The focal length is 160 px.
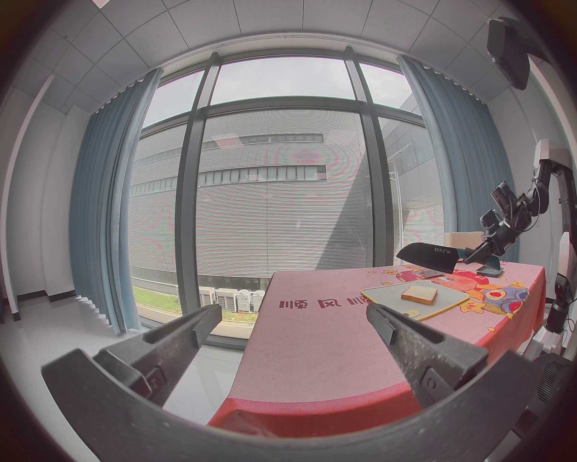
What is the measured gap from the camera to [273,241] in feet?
3.500

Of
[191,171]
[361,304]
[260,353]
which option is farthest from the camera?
[191,171]

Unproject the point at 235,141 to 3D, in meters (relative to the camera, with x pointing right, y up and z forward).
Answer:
(-0.410, 0.700, 1.081)

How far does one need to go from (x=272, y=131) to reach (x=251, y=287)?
1.178 metres

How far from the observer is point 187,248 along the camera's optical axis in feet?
3.166

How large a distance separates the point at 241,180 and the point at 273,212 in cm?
33.0

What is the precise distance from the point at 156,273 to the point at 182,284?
38.4cm

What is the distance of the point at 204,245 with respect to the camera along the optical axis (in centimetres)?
106.9

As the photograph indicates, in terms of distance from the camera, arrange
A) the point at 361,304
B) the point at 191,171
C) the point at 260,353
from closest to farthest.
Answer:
the point at 260,353, the point at 361,304, the point at 191,171

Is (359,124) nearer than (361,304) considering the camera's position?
No

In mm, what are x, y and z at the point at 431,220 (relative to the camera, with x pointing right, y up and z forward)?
(1185, 89, 1020)

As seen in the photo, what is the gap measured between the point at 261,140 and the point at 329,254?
979 mm

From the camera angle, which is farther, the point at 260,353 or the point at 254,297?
the point at 254,297

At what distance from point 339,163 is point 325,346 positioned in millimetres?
1136

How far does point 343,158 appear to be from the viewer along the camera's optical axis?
3.496ft

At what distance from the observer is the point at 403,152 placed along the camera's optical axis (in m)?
1.051

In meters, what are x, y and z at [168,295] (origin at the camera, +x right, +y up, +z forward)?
(-0.969, -0.516, 1.029)

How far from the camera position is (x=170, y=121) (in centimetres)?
101.1

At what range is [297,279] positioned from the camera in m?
0.584

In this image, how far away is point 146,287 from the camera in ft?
3.380

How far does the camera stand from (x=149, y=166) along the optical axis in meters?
1.039

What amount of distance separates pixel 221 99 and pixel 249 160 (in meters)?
0.791

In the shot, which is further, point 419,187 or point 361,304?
point 419,187
